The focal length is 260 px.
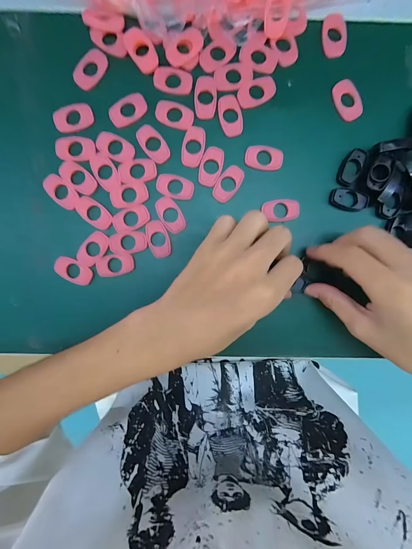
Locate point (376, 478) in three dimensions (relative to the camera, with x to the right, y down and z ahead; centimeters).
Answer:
(13.5, 16.2, 20.8)

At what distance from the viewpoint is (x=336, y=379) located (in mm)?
382

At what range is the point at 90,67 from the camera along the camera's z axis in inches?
8.53

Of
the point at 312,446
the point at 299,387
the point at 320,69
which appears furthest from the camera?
the point at 299,387

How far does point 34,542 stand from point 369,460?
256mm

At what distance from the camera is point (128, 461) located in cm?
24.2

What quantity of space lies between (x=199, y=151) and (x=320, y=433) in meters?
0.29

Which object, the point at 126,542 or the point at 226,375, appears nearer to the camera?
the point at 126,542

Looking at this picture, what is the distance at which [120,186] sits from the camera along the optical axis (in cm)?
22.6

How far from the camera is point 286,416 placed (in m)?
0.29

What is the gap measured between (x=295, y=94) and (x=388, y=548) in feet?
1.12

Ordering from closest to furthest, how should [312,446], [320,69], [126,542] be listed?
[126,542] < [320,69] < [312,446]

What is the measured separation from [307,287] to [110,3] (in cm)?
27.8

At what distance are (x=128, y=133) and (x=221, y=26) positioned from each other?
4.44 inches

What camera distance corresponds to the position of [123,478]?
0.755 feet

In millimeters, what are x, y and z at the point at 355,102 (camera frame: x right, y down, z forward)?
(127, -146, 223)

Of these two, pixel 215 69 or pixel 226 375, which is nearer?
pixel 215 69

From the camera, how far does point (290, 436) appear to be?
0.870 feet

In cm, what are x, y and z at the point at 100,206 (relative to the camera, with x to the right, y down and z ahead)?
(-9.1, -5.9, 22.8)

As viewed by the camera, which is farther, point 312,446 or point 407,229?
point 312,446

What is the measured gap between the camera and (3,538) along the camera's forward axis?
0.574 feet

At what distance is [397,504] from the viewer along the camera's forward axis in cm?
18.9

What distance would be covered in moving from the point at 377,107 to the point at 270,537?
13.34 inches
